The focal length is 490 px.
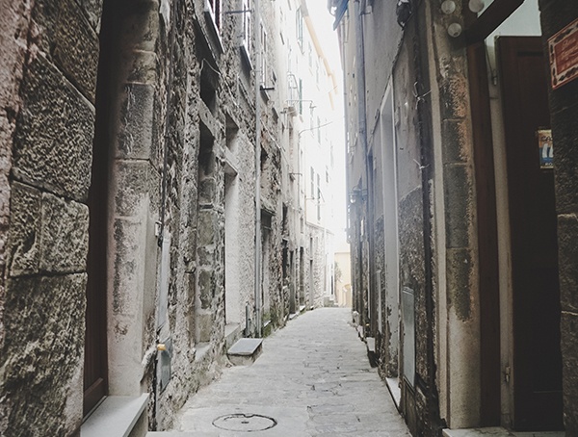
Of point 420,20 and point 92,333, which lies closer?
point 92,333

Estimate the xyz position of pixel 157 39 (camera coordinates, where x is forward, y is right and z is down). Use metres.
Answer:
(2.79, -0.74, -1.01)

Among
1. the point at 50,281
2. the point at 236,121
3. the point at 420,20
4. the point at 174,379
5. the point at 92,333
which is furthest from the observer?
the point at 236,121

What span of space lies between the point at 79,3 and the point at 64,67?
0.25 meters

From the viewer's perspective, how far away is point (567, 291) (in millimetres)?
1573

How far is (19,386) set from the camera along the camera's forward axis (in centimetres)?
114

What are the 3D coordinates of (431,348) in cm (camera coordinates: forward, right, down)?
(300, 86, 79)

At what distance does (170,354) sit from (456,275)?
197cm

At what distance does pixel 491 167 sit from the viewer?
2857 mm

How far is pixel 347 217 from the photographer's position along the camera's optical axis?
49.5 ft

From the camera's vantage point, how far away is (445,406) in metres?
2.78

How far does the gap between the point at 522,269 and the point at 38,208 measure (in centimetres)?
249

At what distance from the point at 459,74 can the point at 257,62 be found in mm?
6277

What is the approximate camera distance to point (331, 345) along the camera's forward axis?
27.8 feet

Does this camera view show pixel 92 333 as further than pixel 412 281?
No

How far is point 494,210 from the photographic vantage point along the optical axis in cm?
284

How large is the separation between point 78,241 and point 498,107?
2466mm

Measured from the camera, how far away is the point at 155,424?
3.12 m

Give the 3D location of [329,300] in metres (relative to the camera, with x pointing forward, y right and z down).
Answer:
(23.11, 1.92, 3.85)

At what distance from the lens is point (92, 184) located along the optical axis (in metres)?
2.52

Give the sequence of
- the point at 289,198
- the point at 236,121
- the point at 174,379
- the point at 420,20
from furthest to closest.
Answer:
the point at 289,198
the point at 236,121
the point at 174,379
the point at 420,20

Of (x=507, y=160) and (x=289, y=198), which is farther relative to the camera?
(x=289, y=198)

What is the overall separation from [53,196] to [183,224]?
10.6 ft
